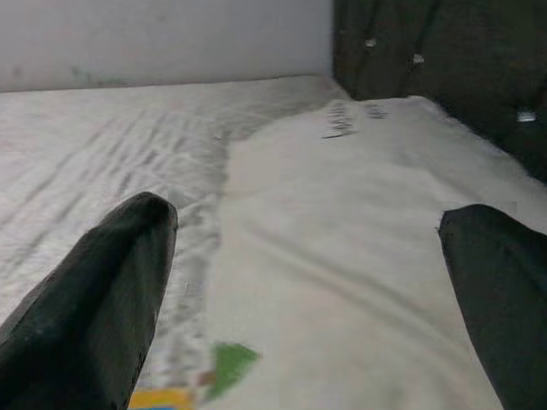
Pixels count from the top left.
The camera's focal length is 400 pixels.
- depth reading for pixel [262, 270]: 29.2 centimeters.
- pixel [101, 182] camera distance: 73.3 centimeters.
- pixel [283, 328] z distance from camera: 24.4 centimeters.
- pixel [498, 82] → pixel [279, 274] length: 35.8 centimeters.
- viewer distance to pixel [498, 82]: 45.1 centimeters.
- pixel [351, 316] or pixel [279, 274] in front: Pixel [351, 316].
